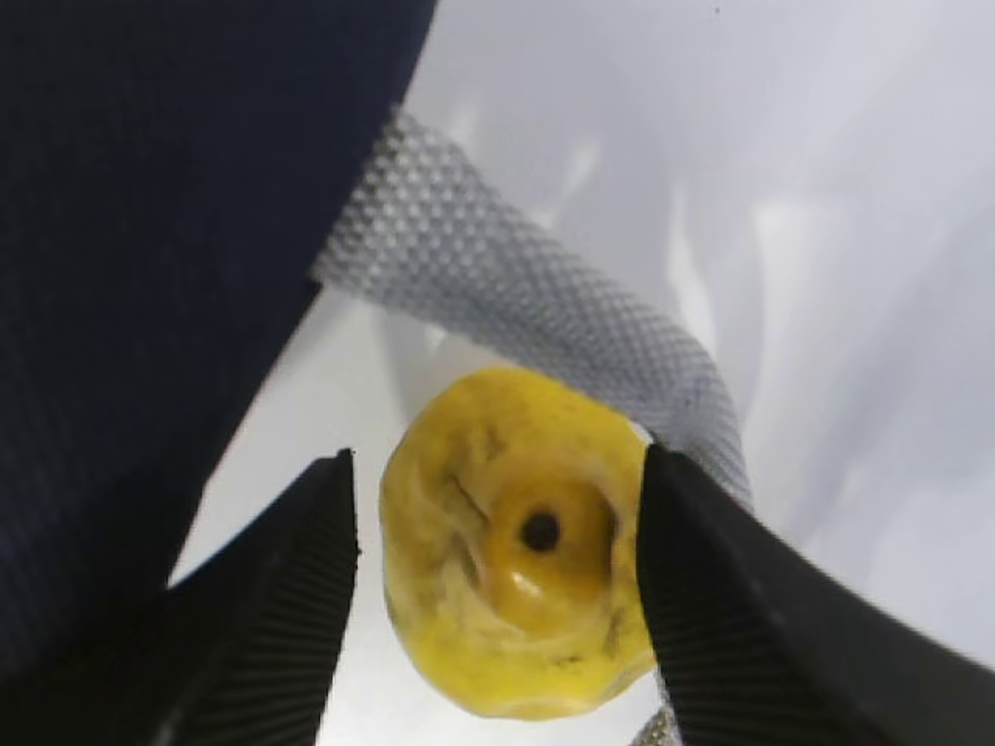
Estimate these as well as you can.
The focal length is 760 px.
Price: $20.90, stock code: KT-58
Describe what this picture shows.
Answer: A yellow, fruit-like object sits on a shiny white surface between two black gripper fingers, with a grey strap next to it and something dark along the left side.
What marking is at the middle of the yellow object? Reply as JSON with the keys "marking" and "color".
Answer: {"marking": "round spot", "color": "black"}
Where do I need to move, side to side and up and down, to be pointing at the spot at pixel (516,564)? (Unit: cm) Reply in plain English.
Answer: Go 0.4 cm right and 0.9 cm down.
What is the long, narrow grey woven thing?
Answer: A fabric strap
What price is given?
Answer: The price given is $20.90.
